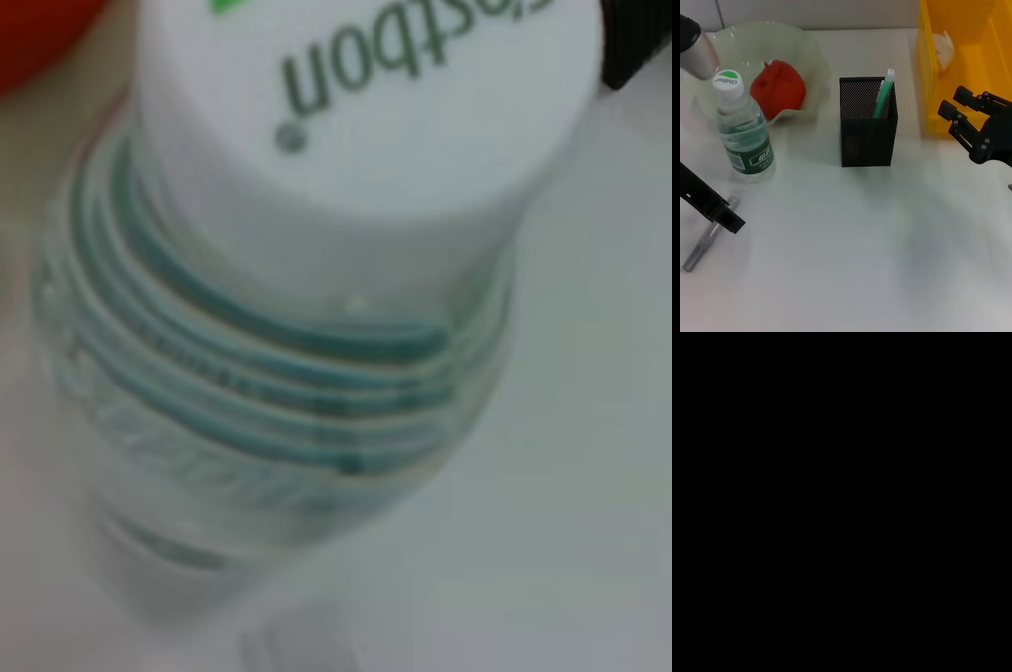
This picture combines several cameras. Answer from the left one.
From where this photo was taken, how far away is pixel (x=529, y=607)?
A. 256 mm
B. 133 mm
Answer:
A
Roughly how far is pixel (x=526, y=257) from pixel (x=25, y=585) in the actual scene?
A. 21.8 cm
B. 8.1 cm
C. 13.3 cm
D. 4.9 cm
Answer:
C
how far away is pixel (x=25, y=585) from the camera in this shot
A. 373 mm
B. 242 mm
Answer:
B
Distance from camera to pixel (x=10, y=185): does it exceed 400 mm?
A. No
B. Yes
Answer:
A
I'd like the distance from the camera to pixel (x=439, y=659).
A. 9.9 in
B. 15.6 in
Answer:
A
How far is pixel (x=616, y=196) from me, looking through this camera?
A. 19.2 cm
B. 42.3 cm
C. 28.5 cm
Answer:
C
